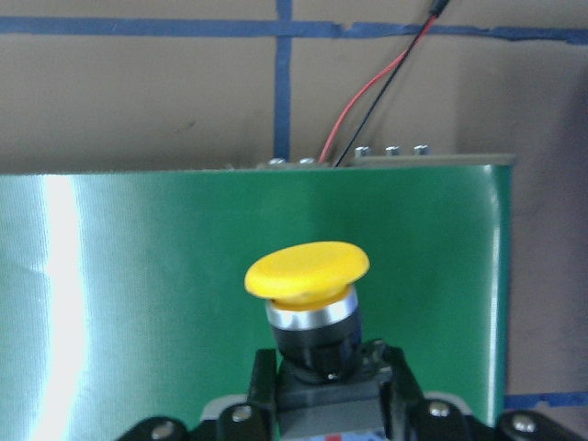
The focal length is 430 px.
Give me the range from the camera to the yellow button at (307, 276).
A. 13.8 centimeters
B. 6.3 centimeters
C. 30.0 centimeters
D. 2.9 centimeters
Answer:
A. 13.8 centimeters
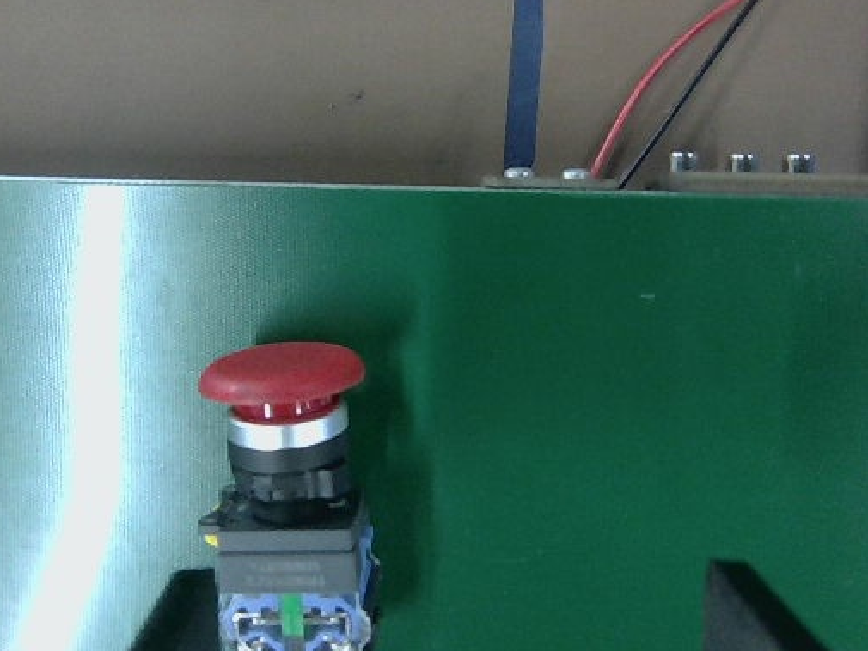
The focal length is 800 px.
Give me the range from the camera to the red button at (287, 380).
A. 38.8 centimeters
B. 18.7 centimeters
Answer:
B. 18.7 centimeters
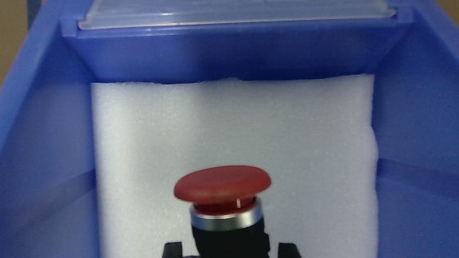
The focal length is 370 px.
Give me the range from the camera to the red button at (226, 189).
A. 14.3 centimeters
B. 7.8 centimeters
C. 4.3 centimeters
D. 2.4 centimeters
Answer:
A. 14.3 centimeters
